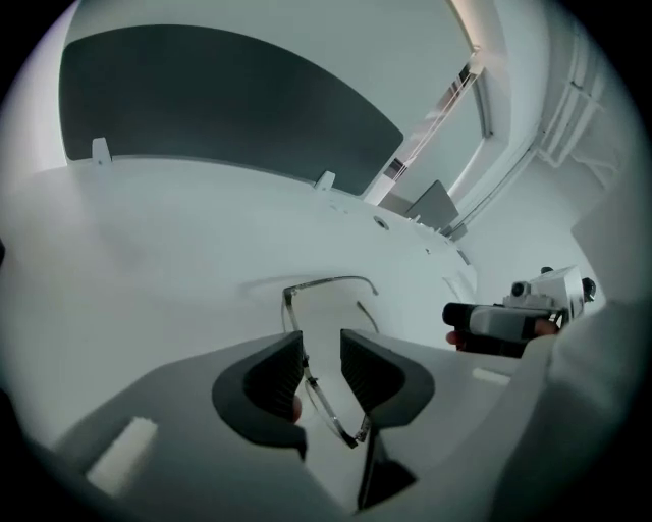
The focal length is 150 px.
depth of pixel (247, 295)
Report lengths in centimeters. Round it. 16 centimeters
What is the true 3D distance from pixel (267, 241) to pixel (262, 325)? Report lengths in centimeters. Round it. 12 centimeters
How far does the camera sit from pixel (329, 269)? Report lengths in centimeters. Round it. 25 centimeters
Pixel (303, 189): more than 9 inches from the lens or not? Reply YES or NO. YES
